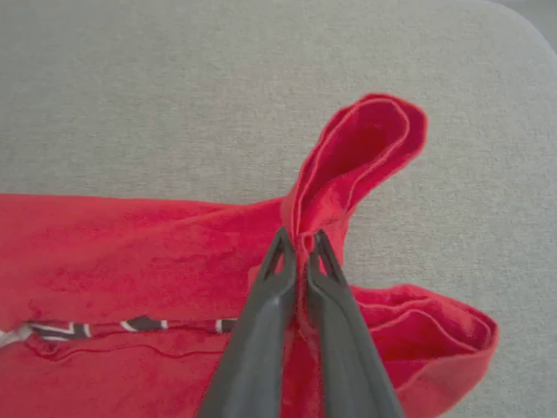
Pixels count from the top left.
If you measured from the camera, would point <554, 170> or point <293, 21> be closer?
point <554, 170>
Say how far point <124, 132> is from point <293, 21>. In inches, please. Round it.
7 in
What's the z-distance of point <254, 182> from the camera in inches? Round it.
8 in
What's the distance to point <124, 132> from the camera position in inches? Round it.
9 in
